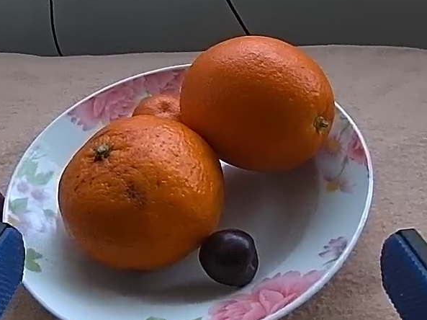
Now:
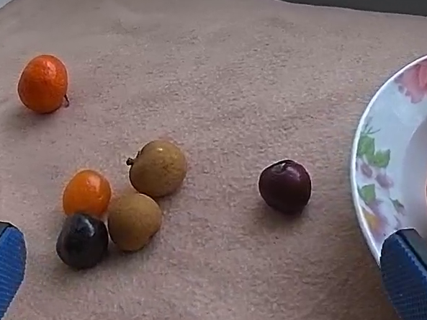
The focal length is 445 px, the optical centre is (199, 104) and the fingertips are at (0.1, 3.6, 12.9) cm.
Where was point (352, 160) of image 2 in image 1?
[12, 180]
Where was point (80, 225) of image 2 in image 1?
out of view
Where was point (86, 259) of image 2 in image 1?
out of view
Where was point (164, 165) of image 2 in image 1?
out of view
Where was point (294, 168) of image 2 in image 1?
out of view
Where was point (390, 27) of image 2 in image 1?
[109, 67]
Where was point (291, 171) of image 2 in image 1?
out of view
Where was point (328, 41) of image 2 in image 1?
[54, 87]
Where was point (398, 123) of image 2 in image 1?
[65, 148]
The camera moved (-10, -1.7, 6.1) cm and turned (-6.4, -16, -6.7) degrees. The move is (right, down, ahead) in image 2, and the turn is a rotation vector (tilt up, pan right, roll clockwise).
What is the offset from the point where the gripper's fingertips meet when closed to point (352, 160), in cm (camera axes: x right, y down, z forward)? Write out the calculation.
In image 1: (12, 180)
Lens distortion: too large to triangulate
Depth ≈ 17.6 cm
Right of the camera ≈ 6.4 cm
Down from the camera ≈ 2.3 cm
From the fingertips = (right, down, depth) − fingertips = (6.4, 2.3, 17.6) − (0.1, 3.6, 12.9) = (6.3, -1.3, 4.7) cm
Between the fingers? no
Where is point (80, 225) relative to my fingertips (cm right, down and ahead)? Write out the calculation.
In image 1: out of view, so can't triangulate
Depth ≈ 19.6 cm
Right of the camera ≈ -5.5 cm
Down from the camera ≈ 5.6 cm
From the fingertips = (right, down, depth) − fingertips = (-5.5, 5.6, 19.6) − (0.1, 3.6, 12.9) = (-5.6, 2.0, 6.7) cm
Between the fingers? no
